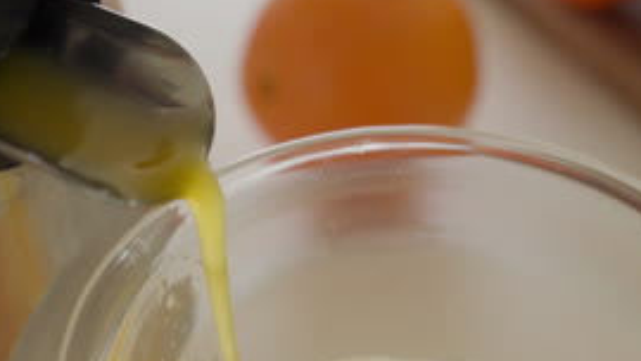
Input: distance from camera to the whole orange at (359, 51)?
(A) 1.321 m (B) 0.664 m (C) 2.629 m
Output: (B)
